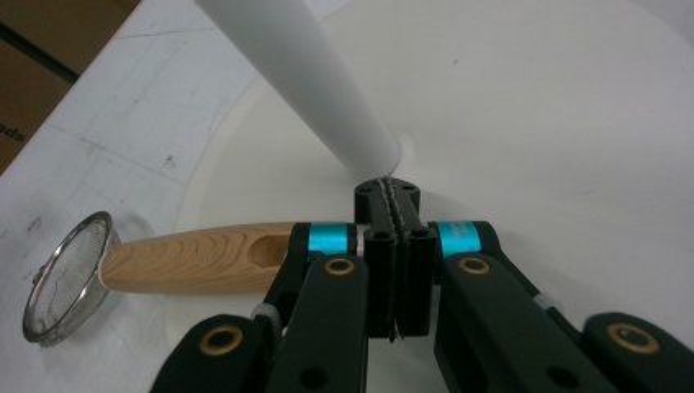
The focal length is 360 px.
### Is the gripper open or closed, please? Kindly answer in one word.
Closed

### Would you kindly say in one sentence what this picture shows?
It shows a black and blue gripper over a pale surface, with a white pole, a wooden handle and a round metal mesh basket nearby.

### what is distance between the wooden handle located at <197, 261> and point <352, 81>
roughly 73 millimeters

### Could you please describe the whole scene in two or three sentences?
A black gripper with bright blue parts reaches in from the bottom of the view, over a pale, rounded surface with a white pole rising from it. To the left are a light wooden handle and a small round metal mesh basket. Something brown with dark lettering is partly visible in the top left corner.

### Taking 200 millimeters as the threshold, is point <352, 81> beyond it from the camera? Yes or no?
no

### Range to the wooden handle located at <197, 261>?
roughly 112 millimeters

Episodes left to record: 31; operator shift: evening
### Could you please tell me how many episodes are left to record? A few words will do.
31 episodes

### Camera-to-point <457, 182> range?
roughly 103 millimeters

